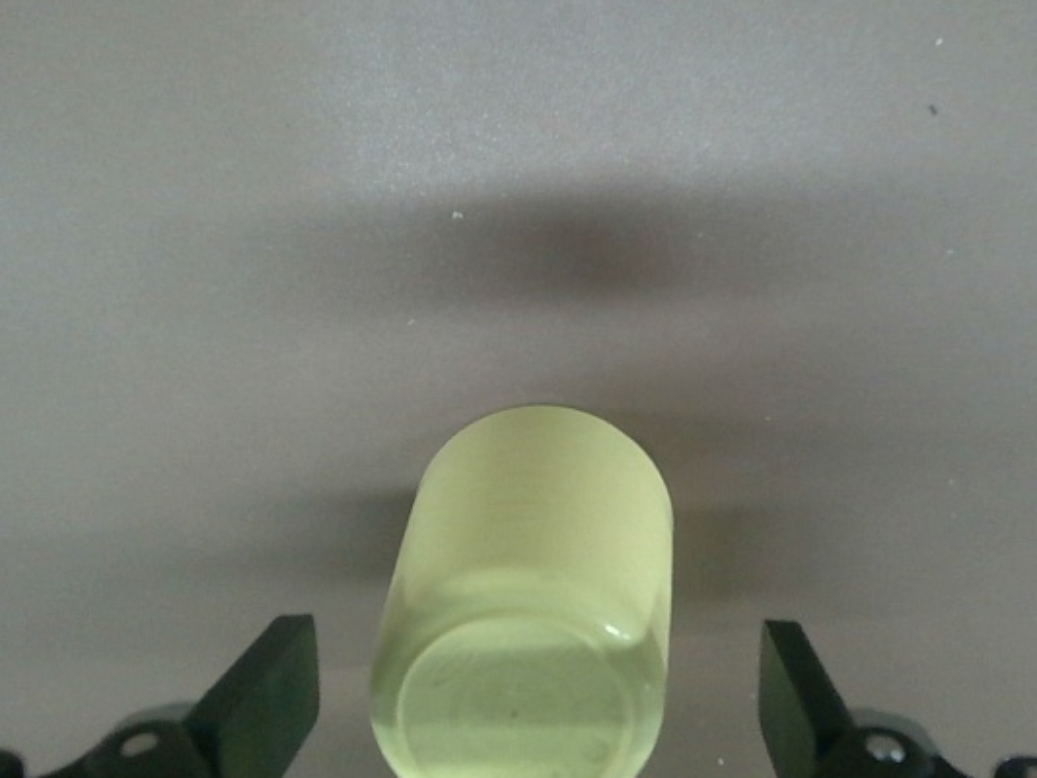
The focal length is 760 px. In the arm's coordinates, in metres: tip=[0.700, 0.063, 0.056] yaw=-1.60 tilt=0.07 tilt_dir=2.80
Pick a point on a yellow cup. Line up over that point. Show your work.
Yellow cup: at (532, 646)
Where the gripper would land: (546, 638)
Error right in the image: about 0.000 m
Error up in the image: about 0.014 m
Image right, in the arm's axes = (cos(yaw), sin(yaw)) = (cos(-1.60), sin(-1.60)) = (-0.029, -1.000)
Image up, in the arm's axes = (-sin(yaw), cos(yaw)) = (1.000, -0.029)
Move = error right * image right + error up * image up = 0.000 * (-0.029, -1.000) + 0.014 * (1.000, -0.029) = (0.014, 0.000) m
Goal = tip + move = (0.700, 0.063) + (0.014, 0.000) = (0.714, 0.063) m
Length of the move = sqrt(0.014^2 + 0.000^2) = 0.014 m
Lined up already (within 0.02 m)? 0.014 < 0.02, so yes
